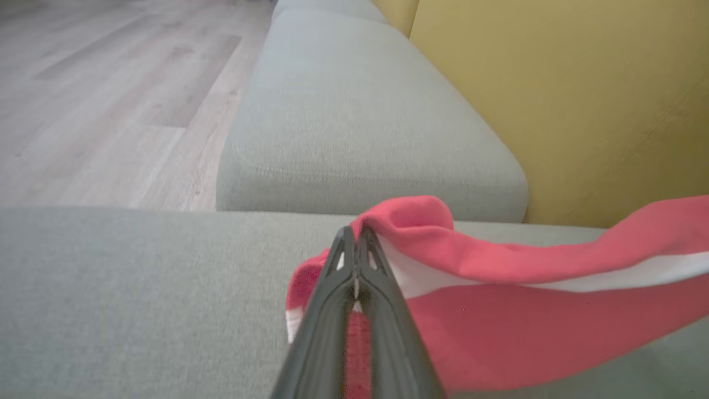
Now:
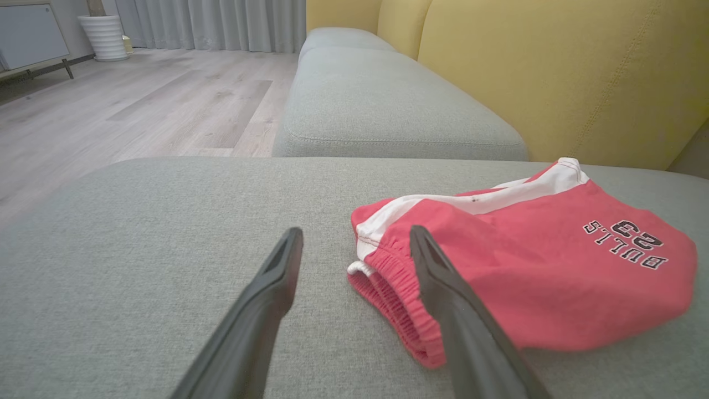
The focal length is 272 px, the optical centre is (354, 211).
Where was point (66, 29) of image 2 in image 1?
out of view
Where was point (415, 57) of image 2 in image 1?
[407, 33]
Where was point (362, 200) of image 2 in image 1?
hidden
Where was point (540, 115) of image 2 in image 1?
[550, 149]
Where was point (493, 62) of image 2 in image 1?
[500, 65]
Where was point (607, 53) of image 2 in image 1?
[649, 97]
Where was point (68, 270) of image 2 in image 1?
out of view
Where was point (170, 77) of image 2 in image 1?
[119, 23]
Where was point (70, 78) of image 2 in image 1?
out of view
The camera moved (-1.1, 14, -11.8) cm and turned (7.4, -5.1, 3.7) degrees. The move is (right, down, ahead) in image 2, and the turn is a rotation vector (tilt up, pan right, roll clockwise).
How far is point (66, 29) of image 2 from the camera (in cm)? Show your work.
Match in image 1: out of view, so can't triangulate
Estimated depth ≈ 214.0 cm
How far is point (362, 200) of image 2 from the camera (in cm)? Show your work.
Match in image 1: hidden, so can't triangulate
Estimated depth ≈ 28.1 cm
